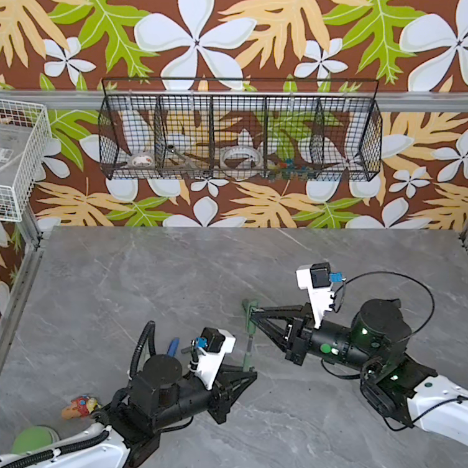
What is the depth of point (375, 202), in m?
1.190
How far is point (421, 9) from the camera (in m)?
0.828
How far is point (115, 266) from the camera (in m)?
1.167
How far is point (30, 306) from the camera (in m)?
1.091
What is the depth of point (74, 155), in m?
1.079
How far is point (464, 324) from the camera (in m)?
1.056
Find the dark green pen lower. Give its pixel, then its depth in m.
(243, 368), 0.774 m
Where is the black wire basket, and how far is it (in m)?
(181, 130), 1.014 m
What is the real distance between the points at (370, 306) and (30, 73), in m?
0.804
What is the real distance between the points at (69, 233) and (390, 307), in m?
0.925
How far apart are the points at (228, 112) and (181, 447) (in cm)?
68.7
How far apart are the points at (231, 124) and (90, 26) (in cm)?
32.6
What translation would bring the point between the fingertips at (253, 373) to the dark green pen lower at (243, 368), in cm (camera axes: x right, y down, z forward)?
-1.7, -1.3, -2.3
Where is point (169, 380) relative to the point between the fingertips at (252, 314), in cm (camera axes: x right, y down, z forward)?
-12.1, 8.5, -9.3
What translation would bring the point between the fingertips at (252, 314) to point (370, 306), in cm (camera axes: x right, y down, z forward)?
15.4, -1.9, -10.9
